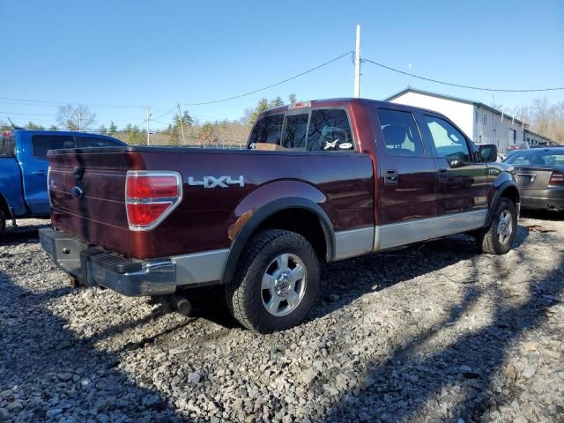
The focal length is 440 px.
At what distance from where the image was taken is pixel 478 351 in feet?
10.7

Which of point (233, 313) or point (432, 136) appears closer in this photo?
point (233, 313)

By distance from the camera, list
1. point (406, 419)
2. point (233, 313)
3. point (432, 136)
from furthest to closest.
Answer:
point (432, 136)
point (233, 313)
point (406, 419)

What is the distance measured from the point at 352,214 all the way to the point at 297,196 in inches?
27.4

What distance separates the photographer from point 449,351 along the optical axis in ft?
10.7

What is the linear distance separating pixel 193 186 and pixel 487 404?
2.22 m

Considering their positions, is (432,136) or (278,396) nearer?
(278,396)

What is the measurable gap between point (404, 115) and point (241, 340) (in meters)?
2.92

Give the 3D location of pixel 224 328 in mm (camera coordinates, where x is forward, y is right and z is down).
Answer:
(3668, -482, 975)

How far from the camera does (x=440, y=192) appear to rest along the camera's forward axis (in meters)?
4.86

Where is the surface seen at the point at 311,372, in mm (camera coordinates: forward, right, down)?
(2928, 197, 1072)

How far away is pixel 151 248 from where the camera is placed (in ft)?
9.07

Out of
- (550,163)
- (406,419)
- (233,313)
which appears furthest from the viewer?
(550,163)

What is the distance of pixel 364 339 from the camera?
3.44 m

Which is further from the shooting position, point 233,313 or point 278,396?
point 233,313

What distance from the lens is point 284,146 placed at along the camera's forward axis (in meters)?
4.85

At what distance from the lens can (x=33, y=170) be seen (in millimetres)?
7004

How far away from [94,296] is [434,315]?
3.22m

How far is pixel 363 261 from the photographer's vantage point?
579cm

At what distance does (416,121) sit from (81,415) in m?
4.16

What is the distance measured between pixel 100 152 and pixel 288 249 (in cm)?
154

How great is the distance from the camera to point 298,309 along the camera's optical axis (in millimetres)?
3598

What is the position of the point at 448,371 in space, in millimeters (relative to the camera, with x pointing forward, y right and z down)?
(2953, 1117, 1076)
